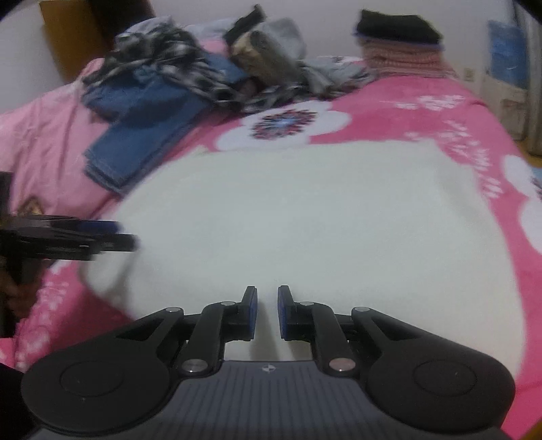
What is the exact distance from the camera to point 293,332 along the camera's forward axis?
0.291ft

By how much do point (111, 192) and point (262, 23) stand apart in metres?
0.568

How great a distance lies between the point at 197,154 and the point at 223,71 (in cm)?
27.8

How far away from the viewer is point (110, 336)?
0.062 m

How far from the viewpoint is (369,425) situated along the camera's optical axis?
3.5 centimetres

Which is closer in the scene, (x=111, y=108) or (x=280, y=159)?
(x=280, y=159)

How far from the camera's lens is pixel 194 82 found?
0.479 meters

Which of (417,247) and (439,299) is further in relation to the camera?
(417,247)

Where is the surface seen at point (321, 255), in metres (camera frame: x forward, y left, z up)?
(0.193, -0.041, -0.018)

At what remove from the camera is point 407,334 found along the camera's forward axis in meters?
0.068

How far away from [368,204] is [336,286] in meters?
0.090

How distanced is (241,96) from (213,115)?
81 mm

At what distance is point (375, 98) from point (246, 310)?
50.5 cm

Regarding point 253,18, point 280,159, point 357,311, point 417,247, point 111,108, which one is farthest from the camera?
point 253,18

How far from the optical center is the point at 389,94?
43.4 cm

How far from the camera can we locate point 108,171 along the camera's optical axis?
41.3 cm

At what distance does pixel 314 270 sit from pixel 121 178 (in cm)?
41.7

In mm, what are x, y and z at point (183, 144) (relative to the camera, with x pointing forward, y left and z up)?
(505, 184, 189)

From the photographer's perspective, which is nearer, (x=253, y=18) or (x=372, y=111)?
(x=372, y=111)

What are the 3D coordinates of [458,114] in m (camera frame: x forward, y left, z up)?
(0.316, -0.333, 0.206)

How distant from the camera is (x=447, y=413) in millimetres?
32

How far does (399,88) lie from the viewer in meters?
0.443

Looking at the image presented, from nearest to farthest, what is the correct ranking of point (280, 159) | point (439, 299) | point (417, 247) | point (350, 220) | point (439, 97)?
point (439, 299) → point (417, 247) → point (350, 220) → point (280, 159) → point (439, 97)
